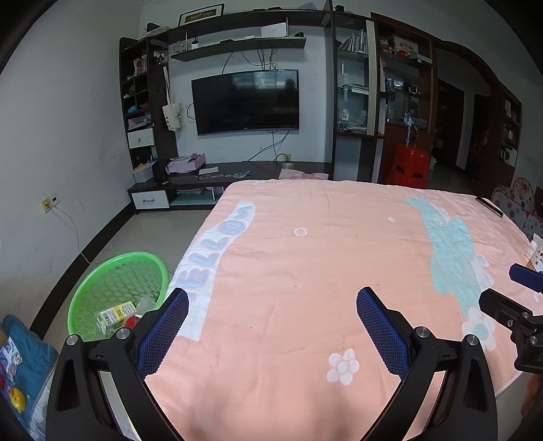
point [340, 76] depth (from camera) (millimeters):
1281
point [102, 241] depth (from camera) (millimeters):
1422
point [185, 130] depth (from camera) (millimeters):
1953
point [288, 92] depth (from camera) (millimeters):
1670
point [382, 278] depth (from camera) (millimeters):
302
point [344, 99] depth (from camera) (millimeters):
1407
